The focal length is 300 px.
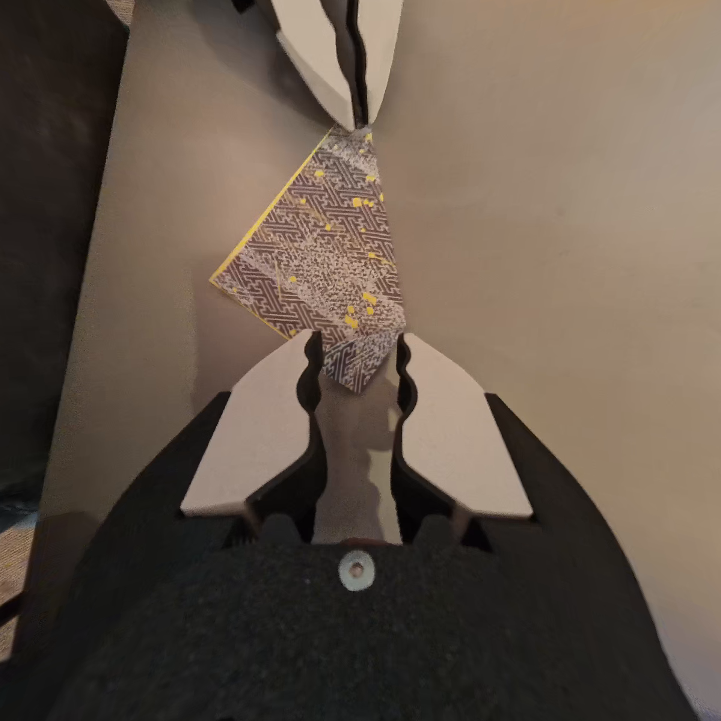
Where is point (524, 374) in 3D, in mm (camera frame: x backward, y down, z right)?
(-177, 8, 96)

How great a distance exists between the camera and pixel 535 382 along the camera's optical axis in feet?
0.58

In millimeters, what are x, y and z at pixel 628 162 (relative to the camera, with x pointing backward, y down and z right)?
(-186, -122, 165)

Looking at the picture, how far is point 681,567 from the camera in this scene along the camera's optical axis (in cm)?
16.9

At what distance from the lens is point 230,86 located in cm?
18.7

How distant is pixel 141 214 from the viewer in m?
0.18

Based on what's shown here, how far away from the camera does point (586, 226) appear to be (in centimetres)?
18.4

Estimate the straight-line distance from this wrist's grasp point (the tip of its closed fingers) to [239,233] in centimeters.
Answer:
10.5

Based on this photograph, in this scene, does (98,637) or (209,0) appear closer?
(98,637)

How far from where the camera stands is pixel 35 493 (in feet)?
0.69

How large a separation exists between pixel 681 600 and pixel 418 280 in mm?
232

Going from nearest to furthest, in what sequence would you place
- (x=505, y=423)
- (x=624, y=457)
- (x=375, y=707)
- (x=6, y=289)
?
1. (x=375, y=707)
2. (x=505, y=423)
3. (x=6, y=289)
4. (x=624, y=457)

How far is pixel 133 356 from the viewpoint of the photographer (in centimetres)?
17.6

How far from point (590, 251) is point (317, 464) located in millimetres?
205

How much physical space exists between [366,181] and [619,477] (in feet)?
0.75

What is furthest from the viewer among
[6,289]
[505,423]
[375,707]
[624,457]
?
[624,457]

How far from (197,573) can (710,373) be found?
266 millimetres

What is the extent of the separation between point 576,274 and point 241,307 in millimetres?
201

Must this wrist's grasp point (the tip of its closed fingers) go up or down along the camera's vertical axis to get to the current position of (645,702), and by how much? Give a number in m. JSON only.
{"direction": "down", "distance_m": 0.055}

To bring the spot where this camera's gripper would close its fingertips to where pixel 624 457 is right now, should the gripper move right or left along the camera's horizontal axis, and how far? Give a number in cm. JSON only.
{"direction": "right", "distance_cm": 15.2}

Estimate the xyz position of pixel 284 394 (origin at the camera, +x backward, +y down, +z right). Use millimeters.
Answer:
(-90, 10, -22)

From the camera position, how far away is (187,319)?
17.7 cm

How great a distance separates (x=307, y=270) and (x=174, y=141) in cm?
11.5

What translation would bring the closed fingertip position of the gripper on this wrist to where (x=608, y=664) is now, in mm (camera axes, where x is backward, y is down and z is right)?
(102, 51, 34)

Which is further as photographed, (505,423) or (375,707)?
(505,423)

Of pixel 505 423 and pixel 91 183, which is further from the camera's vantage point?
pixel 91 183

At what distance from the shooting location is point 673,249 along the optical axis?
0.18 meters
